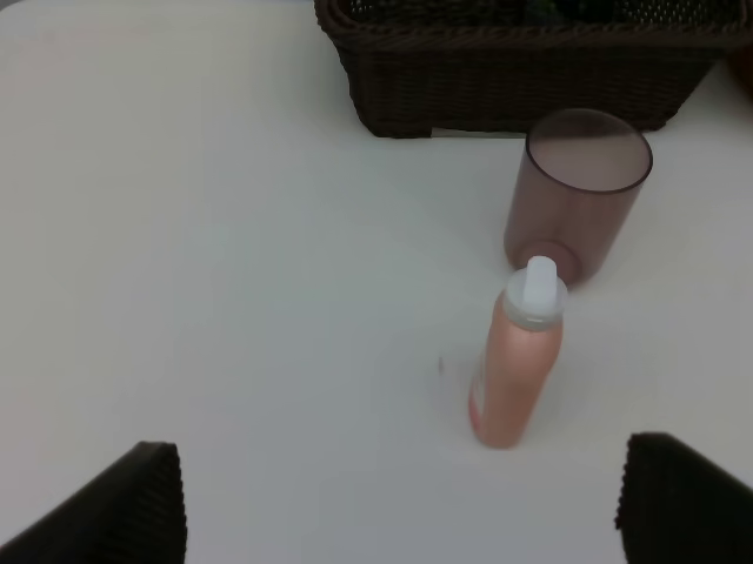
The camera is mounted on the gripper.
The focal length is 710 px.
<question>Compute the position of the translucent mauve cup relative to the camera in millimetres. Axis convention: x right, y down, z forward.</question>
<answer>[104, -47, 384]</answer>
